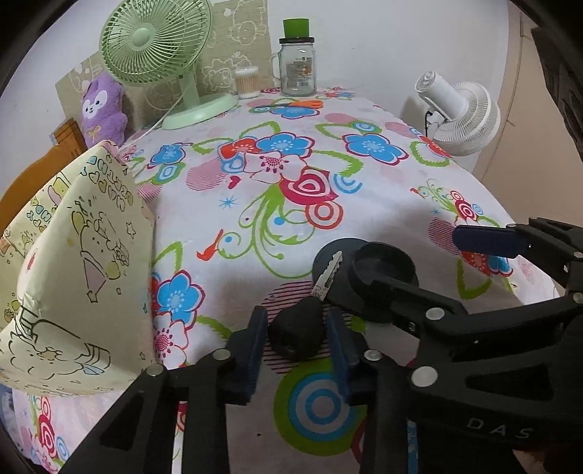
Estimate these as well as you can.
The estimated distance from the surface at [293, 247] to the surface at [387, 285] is 7.7 cm.
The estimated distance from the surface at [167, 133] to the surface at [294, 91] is 27.0 cm.
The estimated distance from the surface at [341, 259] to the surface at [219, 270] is 8.4 cm.
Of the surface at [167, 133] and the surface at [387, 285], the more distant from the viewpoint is the surface at [167, 133].
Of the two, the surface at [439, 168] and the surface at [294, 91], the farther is the surface at [294, 91].
